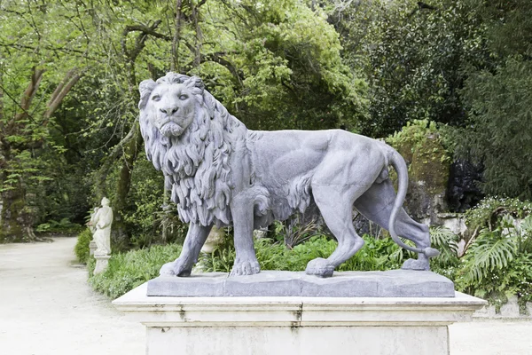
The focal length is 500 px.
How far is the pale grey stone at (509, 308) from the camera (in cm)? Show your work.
Opposite edges: (511, 295), (511, 317)
Real size ~ 29.4 cm
Size in the image = 317 - 295 = 22 px
Depth = focal length * real size / size in the image = 500 * 29.4 / 22 = 668.2 cm
